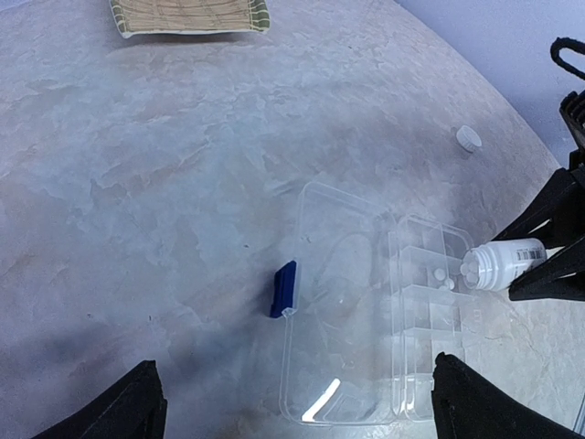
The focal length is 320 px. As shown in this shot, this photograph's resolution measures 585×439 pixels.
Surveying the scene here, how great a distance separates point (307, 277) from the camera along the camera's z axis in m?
0.176

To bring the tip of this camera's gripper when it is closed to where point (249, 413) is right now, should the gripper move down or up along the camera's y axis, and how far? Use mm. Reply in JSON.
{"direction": "down", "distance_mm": 38}

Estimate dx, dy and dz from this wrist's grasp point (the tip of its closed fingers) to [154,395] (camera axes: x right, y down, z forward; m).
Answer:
(-0.047, 0.006, -0.006)

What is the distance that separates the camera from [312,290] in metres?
0.173

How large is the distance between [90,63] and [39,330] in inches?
8.07

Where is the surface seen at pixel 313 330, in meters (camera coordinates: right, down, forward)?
(0.011, 0.057, 0.161)

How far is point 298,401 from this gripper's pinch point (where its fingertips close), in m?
0.059

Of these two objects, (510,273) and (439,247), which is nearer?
(510,273)

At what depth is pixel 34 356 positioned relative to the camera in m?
0.106

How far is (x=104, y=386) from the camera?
0.114 m

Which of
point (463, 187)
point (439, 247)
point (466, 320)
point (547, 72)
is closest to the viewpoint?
point (466, 320)

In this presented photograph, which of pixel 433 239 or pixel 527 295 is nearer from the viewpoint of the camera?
pixel 527 295

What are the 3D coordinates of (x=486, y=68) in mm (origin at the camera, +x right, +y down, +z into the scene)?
(412, -324, 551)

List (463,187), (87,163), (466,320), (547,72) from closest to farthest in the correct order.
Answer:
1. (87,163)
2. (466,320)
3. (463,187)
4. (547,72)

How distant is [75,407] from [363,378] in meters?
0.144

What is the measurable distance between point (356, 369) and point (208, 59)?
10.10 inches

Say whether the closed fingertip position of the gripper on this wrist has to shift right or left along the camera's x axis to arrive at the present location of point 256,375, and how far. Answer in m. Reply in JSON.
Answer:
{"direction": "left", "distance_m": 0.019}

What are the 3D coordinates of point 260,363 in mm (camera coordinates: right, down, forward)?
(-16, 69, 144)

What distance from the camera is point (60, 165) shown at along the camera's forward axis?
157 millimetres

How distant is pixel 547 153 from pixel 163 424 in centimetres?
64.3

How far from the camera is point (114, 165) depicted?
170 millimetres

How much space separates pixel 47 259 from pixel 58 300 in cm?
2.3

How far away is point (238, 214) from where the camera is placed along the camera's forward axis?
18.2 centimetres

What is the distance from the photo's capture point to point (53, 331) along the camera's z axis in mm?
116

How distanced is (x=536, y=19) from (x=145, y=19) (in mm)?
670

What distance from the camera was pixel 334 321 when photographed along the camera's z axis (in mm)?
168
